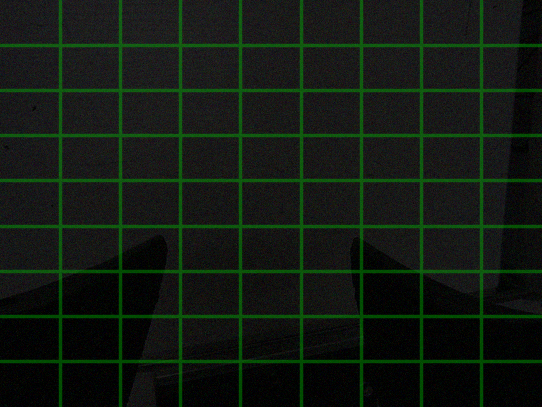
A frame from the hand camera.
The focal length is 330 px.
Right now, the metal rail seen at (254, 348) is one hundred seventy-seven millimetres from the gripper tips.
